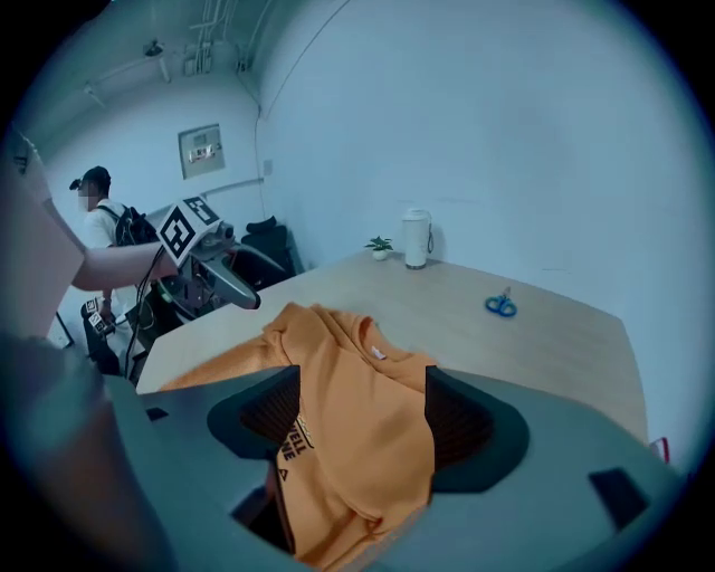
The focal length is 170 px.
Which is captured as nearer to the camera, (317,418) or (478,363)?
(317,418)

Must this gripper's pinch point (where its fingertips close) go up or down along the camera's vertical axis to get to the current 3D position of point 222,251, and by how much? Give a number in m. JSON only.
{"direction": "up", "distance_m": 0.104}

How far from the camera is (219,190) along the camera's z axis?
133.1 centimetres

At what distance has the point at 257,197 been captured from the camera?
5.255 ft

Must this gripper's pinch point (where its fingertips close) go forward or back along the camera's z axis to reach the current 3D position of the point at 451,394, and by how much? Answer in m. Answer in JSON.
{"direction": "back", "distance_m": 0.048}

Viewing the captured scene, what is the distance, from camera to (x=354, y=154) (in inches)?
26.22

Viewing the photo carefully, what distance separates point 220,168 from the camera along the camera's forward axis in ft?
4.09

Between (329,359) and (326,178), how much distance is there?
3.260 feet

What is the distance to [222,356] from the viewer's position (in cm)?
27.2

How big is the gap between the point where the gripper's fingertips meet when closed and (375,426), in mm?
139

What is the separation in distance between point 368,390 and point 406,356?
0.258 feet

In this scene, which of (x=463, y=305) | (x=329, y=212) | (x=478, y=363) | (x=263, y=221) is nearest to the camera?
(x=478, y=363)

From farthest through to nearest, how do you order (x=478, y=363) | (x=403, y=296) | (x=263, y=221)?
1. (x=263, y=221)
2. (x=403, y=296)
3. (x=478, y=363)

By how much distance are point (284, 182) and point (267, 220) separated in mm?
472

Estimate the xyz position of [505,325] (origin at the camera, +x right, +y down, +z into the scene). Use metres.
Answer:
(0.293, 0.080, 0.273)

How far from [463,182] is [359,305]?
470 mm

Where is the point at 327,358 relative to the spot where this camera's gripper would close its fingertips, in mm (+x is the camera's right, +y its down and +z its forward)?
(-45, 66, 157)

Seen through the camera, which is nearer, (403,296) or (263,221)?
(403,296)

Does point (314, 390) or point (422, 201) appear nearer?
point (314, 390)

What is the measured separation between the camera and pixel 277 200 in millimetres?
1650

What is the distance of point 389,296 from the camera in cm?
43.1

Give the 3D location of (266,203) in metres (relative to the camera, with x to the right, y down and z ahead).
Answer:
(-1.056, -0.931, 1.669)

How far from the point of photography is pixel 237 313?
1.451 feet

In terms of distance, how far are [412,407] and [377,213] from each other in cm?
72.8

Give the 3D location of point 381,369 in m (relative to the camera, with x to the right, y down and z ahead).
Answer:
(0.033, 0.125, 0.236)

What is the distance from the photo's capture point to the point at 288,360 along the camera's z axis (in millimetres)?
264

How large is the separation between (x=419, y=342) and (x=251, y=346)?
32.7 centimetres
